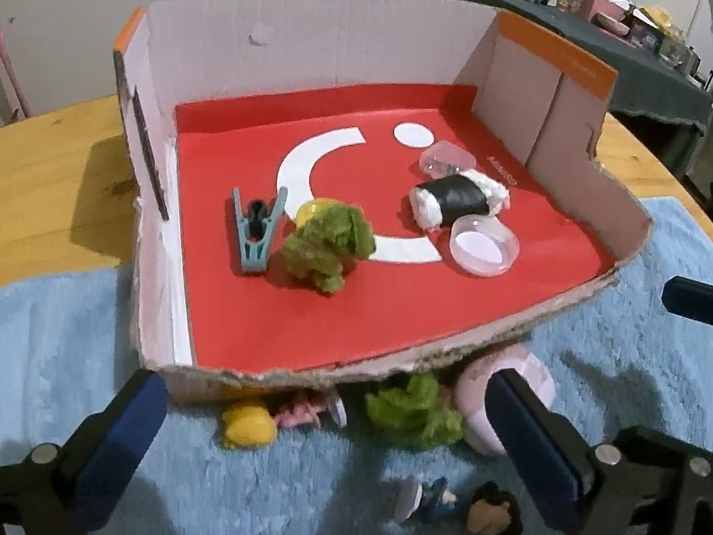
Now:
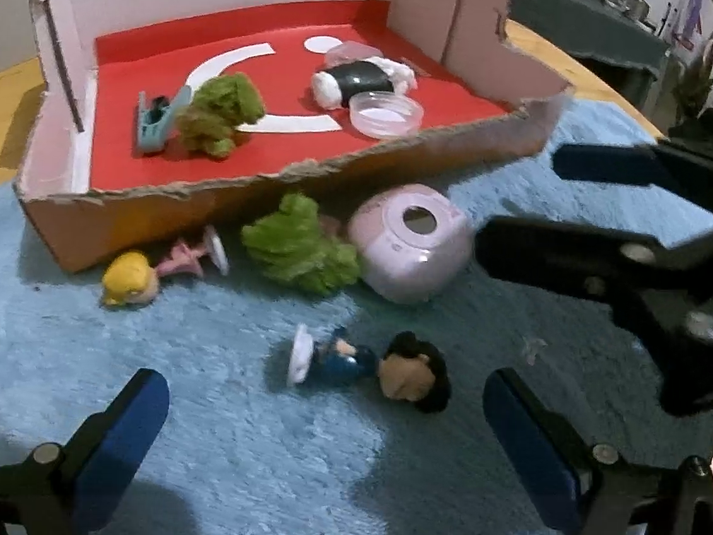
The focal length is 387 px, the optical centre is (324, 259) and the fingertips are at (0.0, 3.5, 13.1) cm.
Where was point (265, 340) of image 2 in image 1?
[374, 485]
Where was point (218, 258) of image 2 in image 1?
[339, 416]
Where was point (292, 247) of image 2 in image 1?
[412, 423]
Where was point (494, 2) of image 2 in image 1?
[589, 117]
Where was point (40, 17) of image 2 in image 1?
[128, 107]
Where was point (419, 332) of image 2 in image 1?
[501, 481]
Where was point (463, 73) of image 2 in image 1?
[547, 183]
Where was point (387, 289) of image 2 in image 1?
[481, 446]
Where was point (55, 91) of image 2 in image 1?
[145, 191]
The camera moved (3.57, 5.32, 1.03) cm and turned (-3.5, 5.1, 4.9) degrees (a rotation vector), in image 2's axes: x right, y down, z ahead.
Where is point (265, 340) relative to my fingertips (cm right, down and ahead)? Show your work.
In image 1: (374, 485)
Lens distortion: too large to triangulate
Estimated depth ≈ 13.2 cm
Right of the camera = (x − centre x) × depth ÷ focal length = (265 − 324) × 13.2 ÷ 387 = -2.0 cm
Down from the camera = (y − centre y) × depth ÷ focal length = (340 − 259) × 13.2 ÷ 387 = 2.8 cm
Offset = (right, down, depth) − fingertips = (-2.0, 2.8, 13.2) − (0.0, 3.5, 13.1) = (-2.0, -0.7, 0.1) cm
If I closed now, would that point be between the fingertips? maybe
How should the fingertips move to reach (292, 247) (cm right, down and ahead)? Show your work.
In image 1: (412, 423)
Lens distortion: too large to triangulate
Estimated depth ≈ 12.6 cm
Right of the camera = (x − centre x) × depth ÷ focal length = (292 − 324) × 12.6 ÷ 387 = -1.0 cm
Down from the camera = (y − centre y) × depth ÷ focal length = (247 − 259) × 12.6 ÷ 387 = -0.4 cm
Offset = (right, down, depth) − fingertips = (-1.0, -0.4, 12.6) − (0.0, 3.5, 13.1) = (-1.0, -3.9, -0.5) cm
If I closed now, would that point be between the fingertips? no
